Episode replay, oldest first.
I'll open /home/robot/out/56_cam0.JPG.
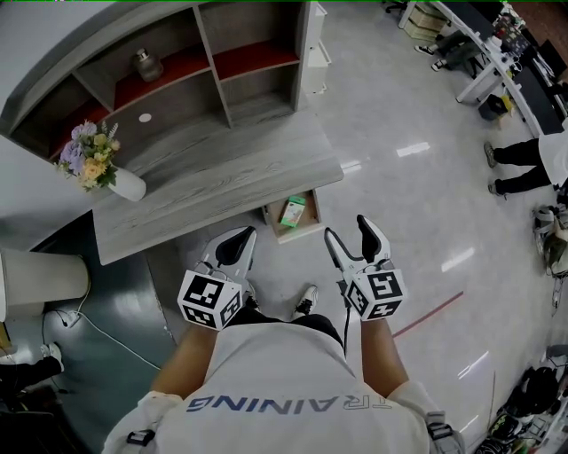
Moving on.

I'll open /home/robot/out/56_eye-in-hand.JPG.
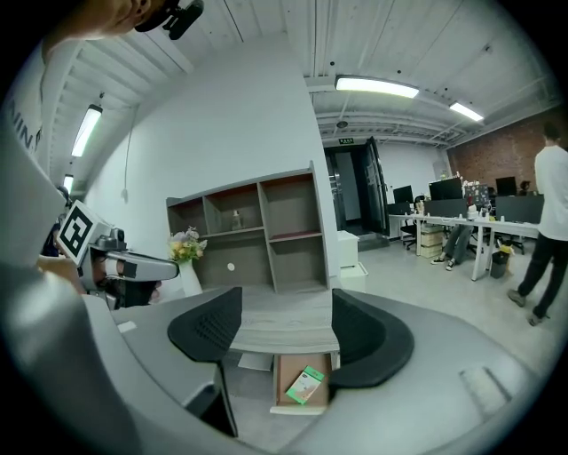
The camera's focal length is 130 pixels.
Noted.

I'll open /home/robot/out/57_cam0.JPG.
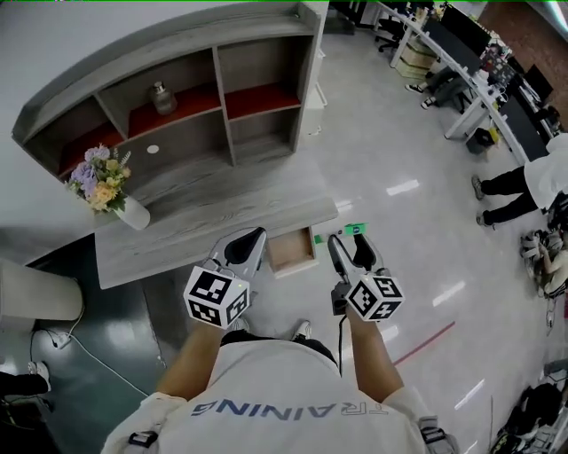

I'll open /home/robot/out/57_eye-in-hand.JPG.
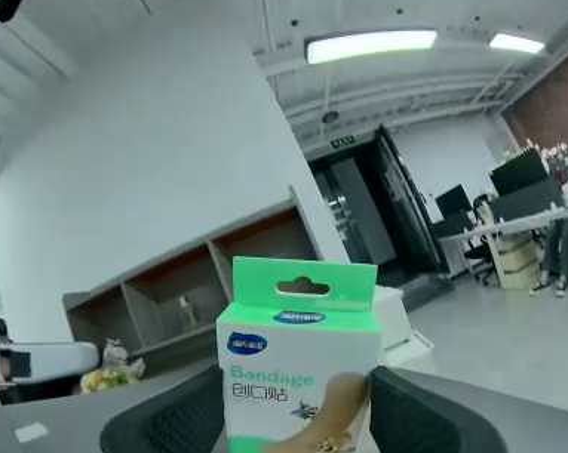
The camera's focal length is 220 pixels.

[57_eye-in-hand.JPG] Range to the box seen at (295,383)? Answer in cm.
7.5cm.

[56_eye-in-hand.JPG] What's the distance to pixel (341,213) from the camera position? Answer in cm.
It's about 342.2cm away.

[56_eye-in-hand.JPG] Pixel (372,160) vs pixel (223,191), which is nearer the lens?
That would be pixel (223,191).

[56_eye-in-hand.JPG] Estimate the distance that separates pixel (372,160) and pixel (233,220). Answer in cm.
I'd say 337.6cm.

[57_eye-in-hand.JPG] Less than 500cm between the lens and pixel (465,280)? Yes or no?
yes

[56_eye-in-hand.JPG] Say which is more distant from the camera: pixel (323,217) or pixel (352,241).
Pixel (352,241) sits farther back.

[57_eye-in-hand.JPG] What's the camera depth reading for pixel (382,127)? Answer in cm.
The camera is 301.8cm from pixel (382,127).

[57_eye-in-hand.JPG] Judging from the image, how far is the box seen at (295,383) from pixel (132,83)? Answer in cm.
Around 132.5cm, point to point.

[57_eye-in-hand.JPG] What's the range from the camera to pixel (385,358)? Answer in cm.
Depth: 61.3cm.

